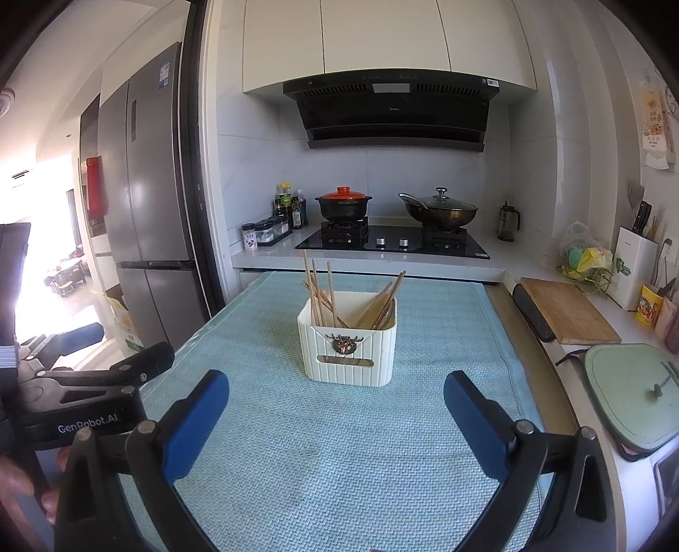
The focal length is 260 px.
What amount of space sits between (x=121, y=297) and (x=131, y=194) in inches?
35.30

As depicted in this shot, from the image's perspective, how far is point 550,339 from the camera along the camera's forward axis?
40.9 centimetres

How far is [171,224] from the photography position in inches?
36.67

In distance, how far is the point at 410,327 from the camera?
599 mm

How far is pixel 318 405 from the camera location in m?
0.406

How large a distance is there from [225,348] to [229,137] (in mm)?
828

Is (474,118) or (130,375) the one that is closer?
(130,375)

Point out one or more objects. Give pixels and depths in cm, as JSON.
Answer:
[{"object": "red-lidded black pot", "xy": [343, 203], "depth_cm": 102.5}, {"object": "teal mat", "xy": [340, 446], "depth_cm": 33.6}]

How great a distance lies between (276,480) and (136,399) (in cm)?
28.6

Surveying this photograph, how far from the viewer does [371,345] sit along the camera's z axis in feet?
1.303

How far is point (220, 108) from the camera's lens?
74.7 centimetres

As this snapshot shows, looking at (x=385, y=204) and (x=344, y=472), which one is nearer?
(x=344, y=472)

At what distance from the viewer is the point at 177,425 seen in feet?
0.236

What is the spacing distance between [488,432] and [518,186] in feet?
4.382

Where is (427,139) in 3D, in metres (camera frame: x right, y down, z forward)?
(0.437, -0.726, 1.019)

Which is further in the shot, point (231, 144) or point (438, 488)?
point (231, 144)

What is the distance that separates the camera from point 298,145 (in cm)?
125.8

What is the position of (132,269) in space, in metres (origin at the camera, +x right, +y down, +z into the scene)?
(-1.166, -0.141, 1.159)
